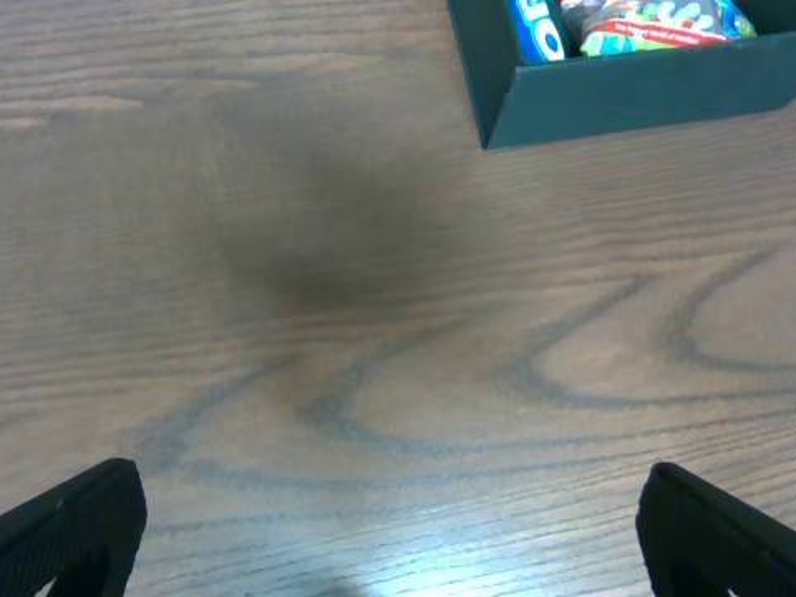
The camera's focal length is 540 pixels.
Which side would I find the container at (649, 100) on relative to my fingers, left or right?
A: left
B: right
B
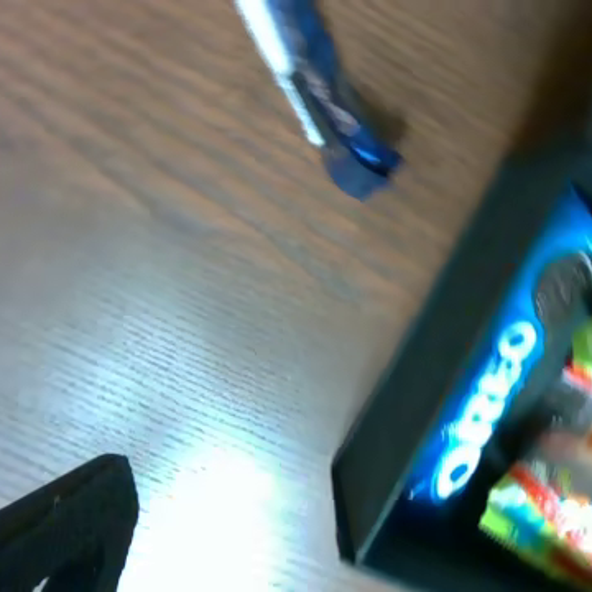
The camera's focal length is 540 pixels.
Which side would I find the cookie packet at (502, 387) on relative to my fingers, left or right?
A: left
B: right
B
